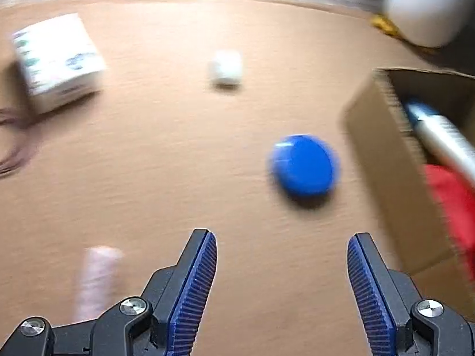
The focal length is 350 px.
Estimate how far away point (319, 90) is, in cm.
33.1
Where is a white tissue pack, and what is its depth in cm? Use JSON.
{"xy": [58, 61], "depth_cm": 21.4}
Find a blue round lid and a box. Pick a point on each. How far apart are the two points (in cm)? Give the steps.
Blue round lid: at (303, 167), depth ≈ 25.9 cm
Box: at (394, 155), depth ≈ 25.2 cm
Difference in the image plane ≈ 6.8 cm
Depth difference = 25.9 − 25.2 = 0.7 cm
Straight-line distance = √(difference in the image plane² + depth difference²) = √(6.8² + 0.7²) = 6.8 cm
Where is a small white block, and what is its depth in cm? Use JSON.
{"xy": [225, 66], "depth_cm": 29.1}
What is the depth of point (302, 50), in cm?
35.7
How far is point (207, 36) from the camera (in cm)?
31.9
